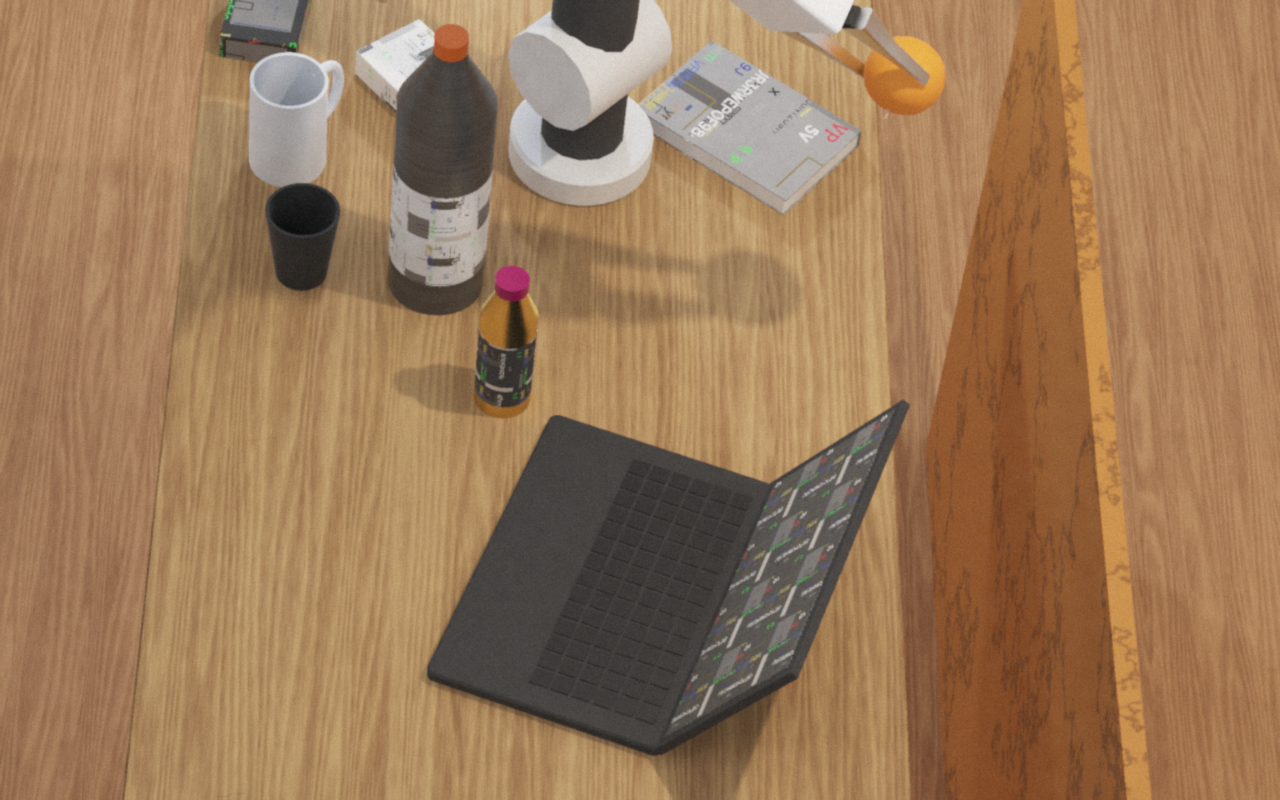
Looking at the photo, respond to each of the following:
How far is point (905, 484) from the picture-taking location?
14.584 feet

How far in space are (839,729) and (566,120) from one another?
0.648 meters

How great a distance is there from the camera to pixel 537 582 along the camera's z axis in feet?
11.050

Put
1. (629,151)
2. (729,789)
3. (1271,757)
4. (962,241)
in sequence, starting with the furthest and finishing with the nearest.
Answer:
(962,241)
(1271,757)
(629,151)
(729,789)

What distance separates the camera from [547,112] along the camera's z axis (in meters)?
3.610

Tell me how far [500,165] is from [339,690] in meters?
0.627

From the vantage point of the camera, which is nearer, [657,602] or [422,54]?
[657,602]

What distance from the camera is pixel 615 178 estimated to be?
365.4 cm

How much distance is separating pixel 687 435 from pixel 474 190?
289 mm

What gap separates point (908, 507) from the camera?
14.514ft

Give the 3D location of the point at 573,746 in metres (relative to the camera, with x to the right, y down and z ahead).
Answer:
(-0.055, 0.288, 3.275)

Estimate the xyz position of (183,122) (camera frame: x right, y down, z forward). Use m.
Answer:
(-0.547, -0.332, 4.714)

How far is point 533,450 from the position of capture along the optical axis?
11.366 feet

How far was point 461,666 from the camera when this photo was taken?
10.839 ft

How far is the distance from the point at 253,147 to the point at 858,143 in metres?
0.576

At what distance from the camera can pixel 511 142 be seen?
12.072 ft

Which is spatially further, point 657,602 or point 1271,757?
point 1271,757
